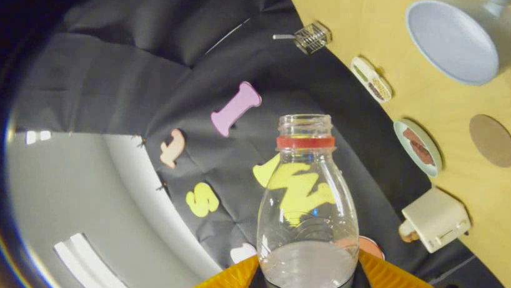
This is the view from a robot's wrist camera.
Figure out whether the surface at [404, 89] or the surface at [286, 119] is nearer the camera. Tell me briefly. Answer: Closer: the surface at [286, 119]
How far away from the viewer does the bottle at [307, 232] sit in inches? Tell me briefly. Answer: 3.5 inches from the camera.
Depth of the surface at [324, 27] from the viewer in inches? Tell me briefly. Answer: Maybe 19.7 inches.
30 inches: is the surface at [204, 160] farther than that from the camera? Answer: yes
